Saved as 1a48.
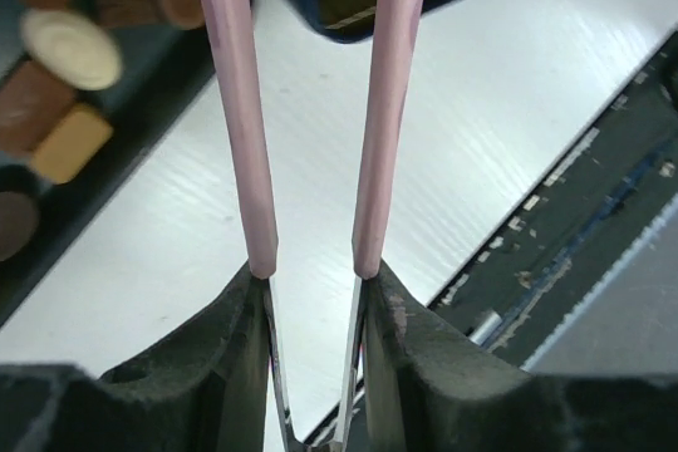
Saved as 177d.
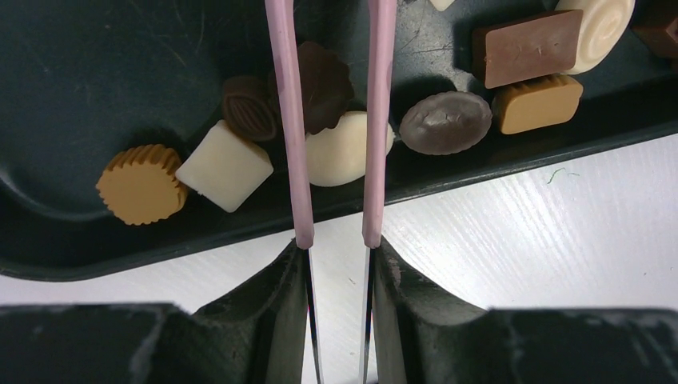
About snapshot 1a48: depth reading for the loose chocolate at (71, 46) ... 0.202 metres
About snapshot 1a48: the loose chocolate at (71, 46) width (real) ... 0.024 metres
